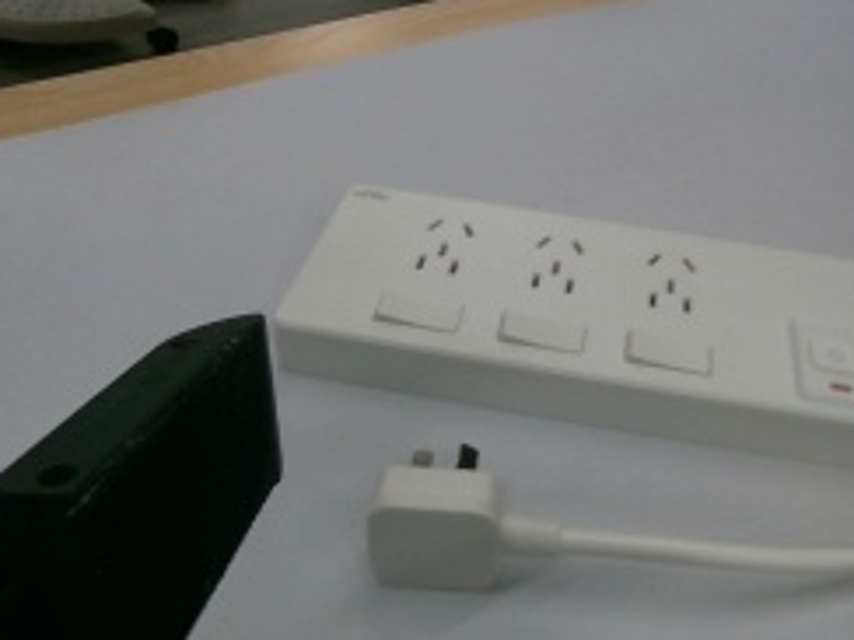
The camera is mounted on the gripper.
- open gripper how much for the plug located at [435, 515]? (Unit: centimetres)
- Roughly 3.5 cm
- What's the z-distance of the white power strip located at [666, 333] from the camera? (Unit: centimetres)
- Roughly 26.8 cm
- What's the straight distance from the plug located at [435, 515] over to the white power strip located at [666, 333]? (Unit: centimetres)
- Roughly 10.9 cm
